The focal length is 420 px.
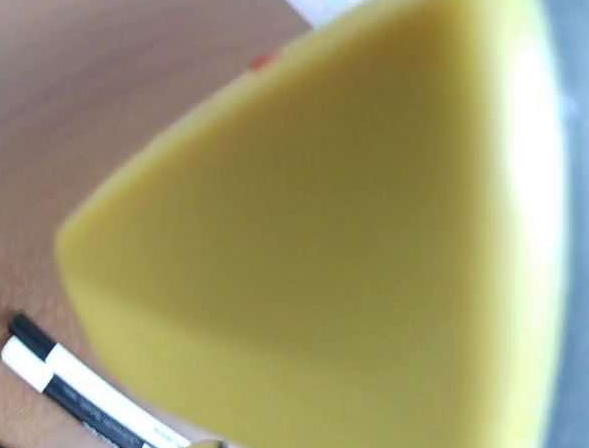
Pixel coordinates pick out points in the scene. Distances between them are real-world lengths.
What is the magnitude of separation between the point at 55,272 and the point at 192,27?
0.970 ft

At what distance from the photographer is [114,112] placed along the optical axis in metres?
0.306

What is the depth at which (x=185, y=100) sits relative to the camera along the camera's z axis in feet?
1.164

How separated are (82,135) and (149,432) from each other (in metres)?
0.214

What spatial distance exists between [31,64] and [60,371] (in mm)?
242

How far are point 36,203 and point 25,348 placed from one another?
0.099m

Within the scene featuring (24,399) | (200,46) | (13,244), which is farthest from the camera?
(200,46)

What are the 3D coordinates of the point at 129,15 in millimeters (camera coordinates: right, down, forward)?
(-161, -210, 357)

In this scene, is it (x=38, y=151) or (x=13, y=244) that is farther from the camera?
(x=38, y=151)

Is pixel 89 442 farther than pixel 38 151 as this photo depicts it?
No

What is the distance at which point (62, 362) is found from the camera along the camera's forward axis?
203 millimetres

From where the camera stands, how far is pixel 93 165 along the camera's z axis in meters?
0.278

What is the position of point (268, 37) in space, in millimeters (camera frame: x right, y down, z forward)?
(-30, -225, 473)

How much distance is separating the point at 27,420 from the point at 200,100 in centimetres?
28.5

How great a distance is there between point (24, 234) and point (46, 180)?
4.3 centimetres

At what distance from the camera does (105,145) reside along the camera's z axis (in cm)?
29.0

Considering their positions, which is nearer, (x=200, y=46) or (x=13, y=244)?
(x=13, y=244)

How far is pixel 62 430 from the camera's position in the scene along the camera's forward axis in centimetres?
19.5

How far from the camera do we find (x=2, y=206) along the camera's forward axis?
225 millimetres

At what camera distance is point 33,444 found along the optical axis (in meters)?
0.180

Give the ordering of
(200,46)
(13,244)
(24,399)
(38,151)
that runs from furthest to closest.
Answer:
(200,46) → (38,151) → (13,244) → (24,399)

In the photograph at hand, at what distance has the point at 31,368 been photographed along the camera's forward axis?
0.191 m

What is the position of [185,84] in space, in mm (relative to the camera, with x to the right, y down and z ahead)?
(-98, -128, 362)
